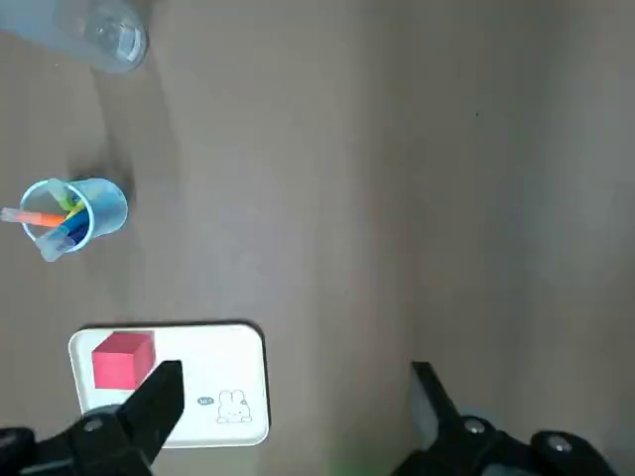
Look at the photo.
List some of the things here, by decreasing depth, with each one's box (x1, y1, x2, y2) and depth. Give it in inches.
1. white tray: [68, 322, 270, 448]; 24.3 in
2. red cube: [92, 332, 155, 390]; 21.7 in
3. light blue cup: [20, 178, 128, 253]; 19.9 in
4. green marker: [46, 178, 75, 212]; 18.6 in
5. orange marker: [0, 208, 65, 228]; 18.2 in
6. blue marker: [36, 209, 89, 262]; 18.0 in
7. clear plastic bottle: [0, 0, 148, 72]; 17.1 in

